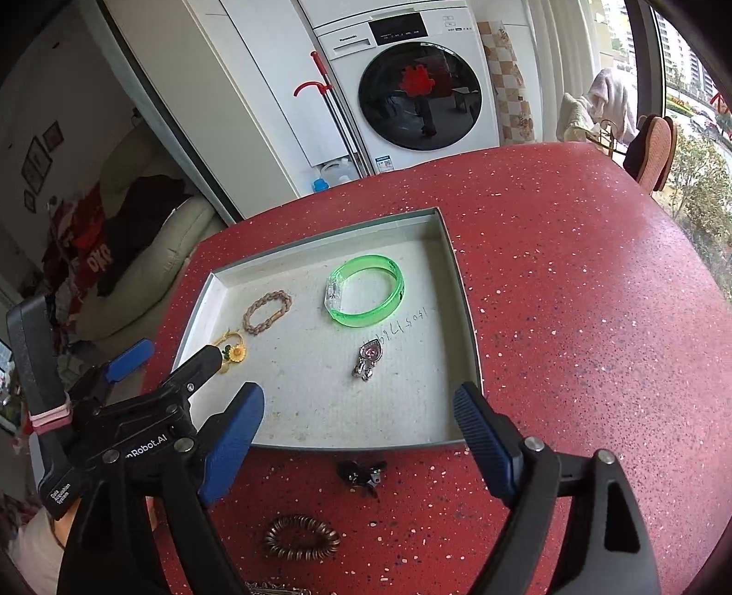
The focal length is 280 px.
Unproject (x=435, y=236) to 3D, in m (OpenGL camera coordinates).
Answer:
(0.071, 0.063, -0.279)

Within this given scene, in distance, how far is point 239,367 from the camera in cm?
26.0

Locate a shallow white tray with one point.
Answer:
(458,294)

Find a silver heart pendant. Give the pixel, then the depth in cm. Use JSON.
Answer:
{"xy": [368, 359], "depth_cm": 21.4}

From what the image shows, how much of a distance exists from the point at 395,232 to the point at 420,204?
0.074 meters

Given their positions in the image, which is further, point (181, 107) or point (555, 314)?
point (181, 107)

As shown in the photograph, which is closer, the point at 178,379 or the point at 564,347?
the point at 178,379

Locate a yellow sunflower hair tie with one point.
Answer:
(233, 350)

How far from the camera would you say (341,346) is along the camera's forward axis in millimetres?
235

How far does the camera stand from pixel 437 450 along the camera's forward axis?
164mm

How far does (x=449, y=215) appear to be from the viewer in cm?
30.0

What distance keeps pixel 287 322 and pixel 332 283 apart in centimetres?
6.0

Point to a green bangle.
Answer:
[366, 290]

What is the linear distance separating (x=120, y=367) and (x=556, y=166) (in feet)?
1.799

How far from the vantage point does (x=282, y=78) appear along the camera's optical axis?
84.7 cm

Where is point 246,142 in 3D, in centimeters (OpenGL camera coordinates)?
(-39.5, 52.6, -79.0)

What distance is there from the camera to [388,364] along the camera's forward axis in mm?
212

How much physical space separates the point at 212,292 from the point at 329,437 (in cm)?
24.5

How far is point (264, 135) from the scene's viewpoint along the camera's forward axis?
0.782 meters

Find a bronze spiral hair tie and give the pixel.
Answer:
(302, 537)

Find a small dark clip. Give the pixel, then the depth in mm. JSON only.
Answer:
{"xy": [362, 474], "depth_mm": 154}

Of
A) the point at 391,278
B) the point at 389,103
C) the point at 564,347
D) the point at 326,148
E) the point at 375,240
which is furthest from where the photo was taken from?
the point at 326,148

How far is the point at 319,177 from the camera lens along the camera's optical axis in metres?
1.220
